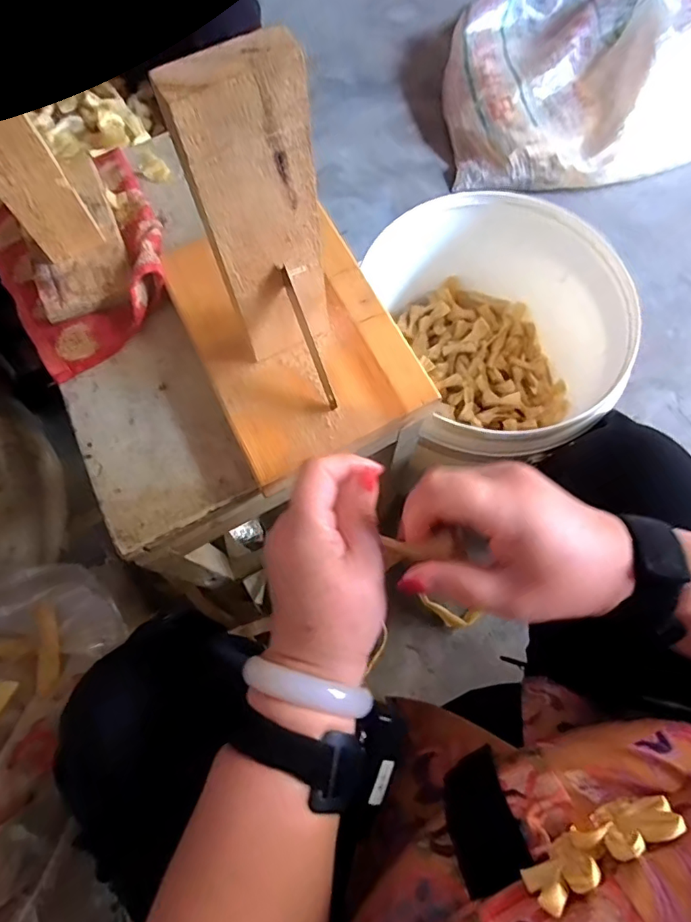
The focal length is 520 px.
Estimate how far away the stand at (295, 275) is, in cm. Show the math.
Edge pixels: (194, 53), (351, 453)
True size: about 24.3 cm
Apparent size = sqrt((351 - 194)^2 + (453 - 53)^2) = 430 px
Distance from the camera = focal length * true size / apparent size = 520 * 24.3 / 430 = 29.4 cm
